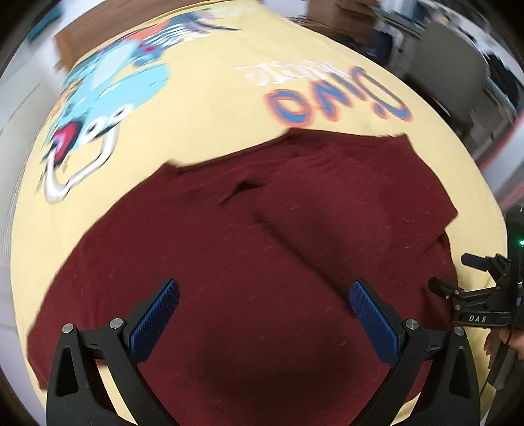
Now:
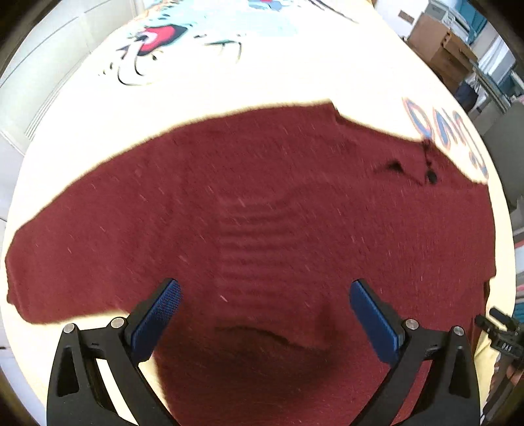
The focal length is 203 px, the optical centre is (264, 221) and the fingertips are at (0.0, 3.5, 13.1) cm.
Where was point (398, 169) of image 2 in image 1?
[249, 186]
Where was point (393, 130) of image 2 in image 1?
[243, 145]
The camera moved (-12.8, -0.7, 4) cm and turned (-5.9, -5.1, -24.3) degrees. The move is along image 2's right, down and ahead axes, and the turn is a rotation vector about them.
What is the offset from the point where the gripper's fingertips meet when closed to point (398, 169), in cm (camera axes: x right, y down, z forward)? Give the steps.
Match in image 1: (249, 186)
Lens distortion: too large to triangulate
Depth by eye: about 18.3 cm
Right of the camera: about 14.8 cm
Down from the camera: about -5.7 cm
Offset = (right, down, depth) - fingertips = (14.8, -5.7, 18.3) - (0.0, 3.5, 13.1) = (14.8, -9.2, 5.2) cm
Between the fingers? no
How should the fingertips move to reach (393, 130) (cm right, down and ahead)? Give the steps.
Match in image 1: (243, 145)
Lens distortion: too large to triangulate
Depth by eye: about 21.0 cm
Right of the camera: about 17.1 cm
Down from the camera: about -12.1 cm
Offset = (right, down, depth) - fingertips = (17.1, -12.1, 21.0) - (0.0, 3.5, 13.1) = (17.1, -15.6, 7.9) cm
Between the fingers? no
